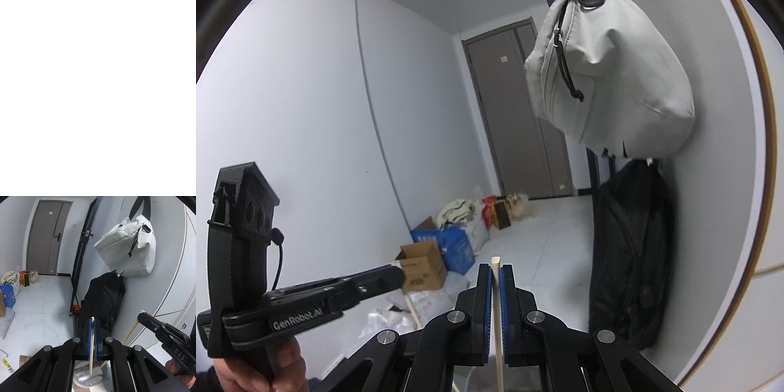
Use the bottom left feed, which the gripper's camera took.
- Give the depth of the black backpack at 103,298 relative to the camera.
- 425 millimetres.
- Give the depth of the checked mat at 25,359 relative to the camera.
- 465 millimetres.
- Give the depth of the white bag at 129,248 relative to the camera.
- 255 millimetres.
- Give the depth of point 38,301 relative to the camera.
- 1193 millimetres.
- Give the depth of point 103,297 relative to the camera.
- 426 millimetres.
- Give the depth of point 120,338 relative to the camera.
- 483 millimetres.
